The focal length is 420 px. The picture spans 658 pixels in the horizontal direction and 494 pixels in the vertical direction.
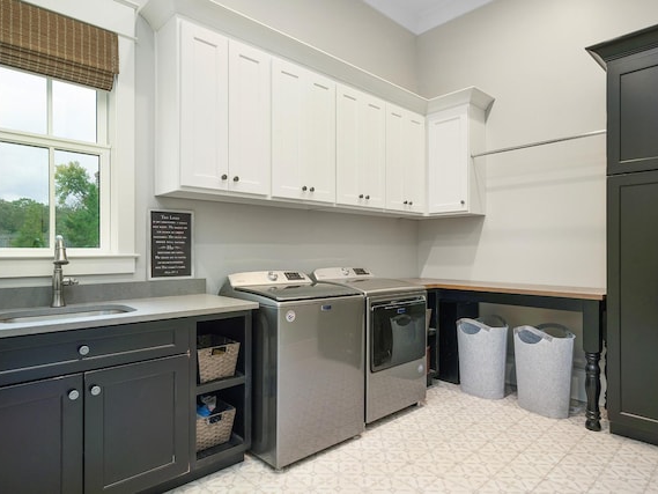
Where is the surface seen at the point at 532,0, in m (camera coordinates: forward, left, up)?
(3.51, -1.73, 2.09)

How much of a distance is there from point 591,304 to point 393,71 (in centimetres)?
275

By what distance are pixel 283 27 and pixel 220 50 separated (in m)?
0.98

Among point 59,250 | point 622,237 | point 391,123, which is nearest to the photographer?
point 59,250

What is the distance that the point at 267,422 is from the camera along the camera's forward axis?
2.22 metres

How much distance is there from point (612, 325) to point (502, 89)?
7.29ft

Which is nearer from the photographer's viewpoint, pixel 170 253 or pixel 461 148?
pixel 170 253

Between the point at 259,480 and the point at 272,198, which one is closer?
the point at 259,480

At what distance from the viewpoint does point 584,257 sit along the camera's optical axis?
320 centimetres

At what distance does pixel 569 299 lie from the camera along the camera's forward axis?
2.78m

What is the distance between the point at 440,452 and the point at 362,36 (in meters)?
3.42

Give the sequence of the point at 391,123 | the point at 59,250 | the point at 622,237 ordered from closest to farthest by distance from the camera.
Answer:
the point at 59,250 → the point at 622,237 → the point at 391,123

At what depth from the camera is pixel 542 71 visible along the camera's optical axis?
3447 mm

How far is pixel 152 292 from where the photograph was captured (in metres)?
2.43

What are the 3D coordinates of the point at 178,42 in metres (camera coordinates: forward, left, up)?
(2.24, 0.80, 1.09)

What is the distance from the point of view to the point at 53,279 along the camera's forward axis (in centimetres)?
206

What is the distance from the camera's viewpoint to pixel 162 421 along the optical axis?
1.90 meters

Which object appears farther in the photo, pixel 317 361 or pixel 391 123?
pixel 391 123

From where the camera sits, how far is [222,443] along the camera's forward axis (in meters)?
2.26

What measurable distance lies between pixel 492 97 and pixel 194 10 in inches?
103

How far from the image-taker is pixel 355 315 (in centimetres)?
255

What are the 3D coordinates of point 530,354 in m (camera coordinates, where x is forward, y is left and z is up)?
(2.95, -1.44, -0.77)

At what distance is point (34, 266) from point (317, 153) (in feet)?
5.79
